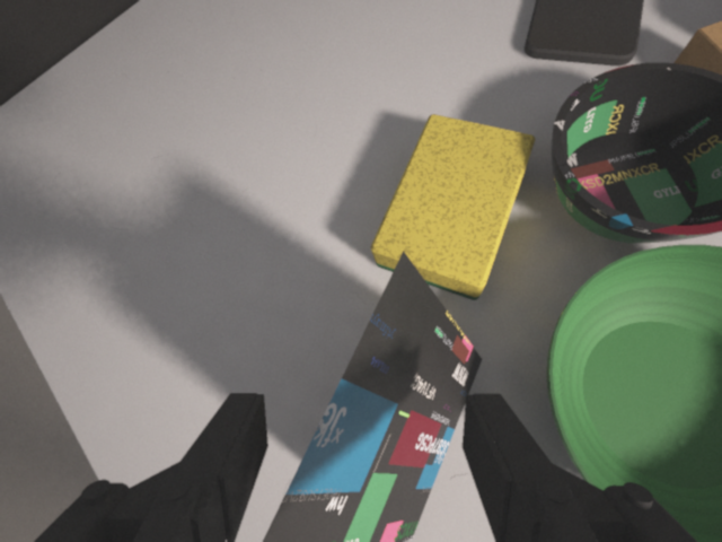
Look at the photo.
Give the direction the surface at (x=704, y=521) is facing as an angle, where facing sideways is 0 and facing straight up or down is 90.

47 degrees

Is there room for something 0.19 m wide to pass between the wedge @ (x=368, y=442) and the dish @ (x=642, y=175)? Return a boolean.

false

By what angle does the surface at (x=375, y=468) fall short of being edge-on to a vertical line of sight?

19 degrees

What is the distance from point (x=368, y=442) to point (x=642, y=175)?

0.22 m

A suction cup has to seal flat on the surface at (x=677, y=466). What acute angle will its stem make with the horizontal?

90 degrees

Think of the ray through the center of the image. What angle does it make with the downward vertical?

22 degrees

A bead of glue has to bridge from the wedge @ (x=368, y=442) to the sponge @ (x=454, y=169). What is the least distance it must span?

0.03 m

